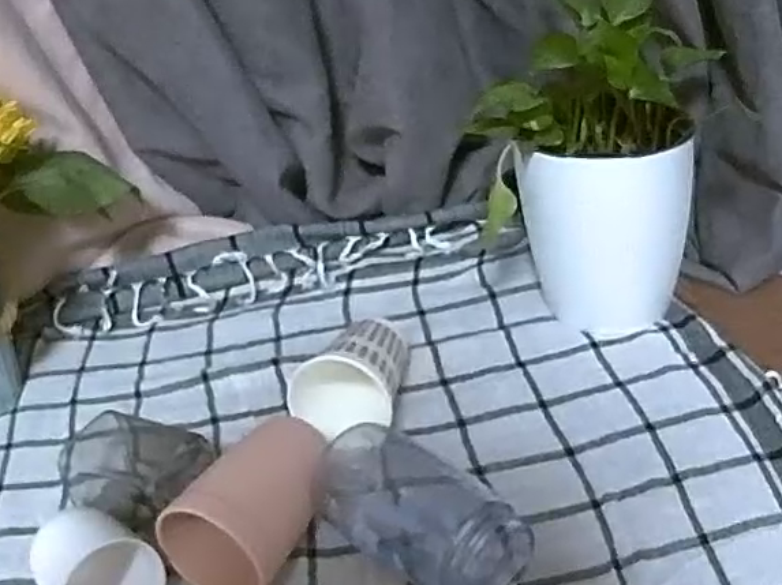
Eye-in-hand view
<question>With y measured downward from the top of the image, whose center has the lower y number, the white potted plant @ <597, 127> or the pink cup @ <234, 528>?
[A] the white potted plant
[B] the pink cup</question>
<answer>A</answer>
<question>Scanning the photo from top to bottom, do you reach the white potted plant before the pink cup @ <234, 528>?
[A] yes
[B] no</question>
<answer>A</answer>
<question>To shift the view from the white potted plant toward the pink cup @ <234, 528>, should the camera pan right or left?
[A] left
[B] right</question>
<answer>A</answer>
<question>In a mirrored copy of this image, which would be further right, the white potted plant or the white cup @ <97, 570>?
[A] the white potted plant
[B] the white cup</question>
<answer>B</answer>
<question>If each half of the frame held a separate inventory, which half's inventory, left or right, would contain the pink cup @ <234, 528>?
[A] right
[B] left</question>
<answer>B</answer>
